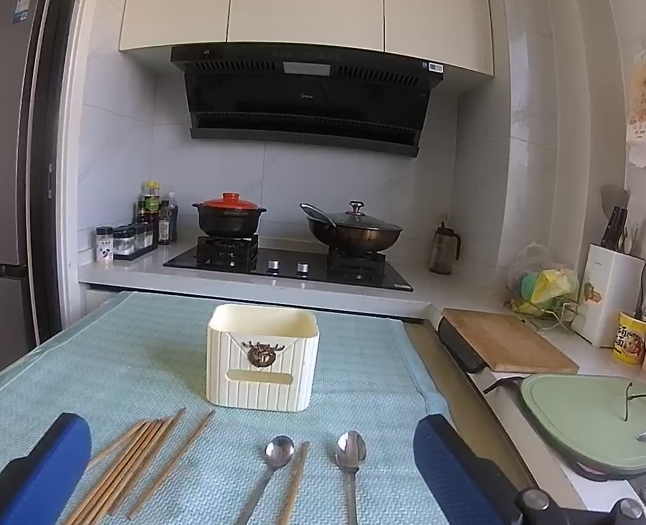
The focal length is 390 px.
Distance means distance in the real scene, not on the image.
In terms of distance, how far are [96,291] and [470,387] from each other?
104.2 centimetres

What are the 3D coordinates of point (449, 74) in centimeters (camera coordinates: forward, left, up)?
(121.7, -46.6, 65.6)

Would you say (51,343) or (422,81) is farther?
(422,81)

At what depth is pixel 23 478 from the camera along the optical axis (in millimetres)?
61

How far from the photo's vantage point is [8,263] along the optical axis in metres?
0.943

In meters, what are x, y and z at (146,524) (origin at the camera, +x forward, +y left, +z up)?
(0.300, 0.168, -0.264)

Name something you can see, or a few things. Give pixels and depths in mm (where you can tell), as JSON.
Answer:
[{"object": "blue table mat", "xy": [155, 362], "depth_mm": 656}, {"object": "red-lidded pot", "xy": [228, 216], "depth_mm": 1243}, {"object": "green board", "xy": [608, 423]}, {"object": "wooden board", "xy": [506, 349], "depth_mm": 706}, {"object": "wok", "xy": [353, 231], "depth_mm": 1199}, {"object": "cream utensil box", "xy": [262, 357], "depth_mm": 541}]

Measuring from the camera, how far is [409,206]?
1.586 m

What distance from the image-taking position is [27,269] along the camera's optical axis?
94.5cm

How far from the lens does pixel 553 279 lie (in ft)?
2.979

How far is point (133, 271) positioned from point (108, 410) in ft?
2.065

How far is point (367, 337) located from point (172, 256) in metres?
0.727

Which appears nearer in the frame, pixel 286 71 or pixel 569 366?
pixel 569 366

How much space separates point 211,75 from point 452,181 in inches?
40.57

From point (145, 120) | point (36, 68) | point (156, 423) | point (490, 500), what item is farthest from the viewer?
point (145, 120)

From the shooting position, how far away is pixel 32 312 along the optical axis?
38.09 inches

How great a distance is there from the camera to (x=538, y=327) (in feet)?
3.051

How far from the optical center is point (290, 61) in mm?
1148
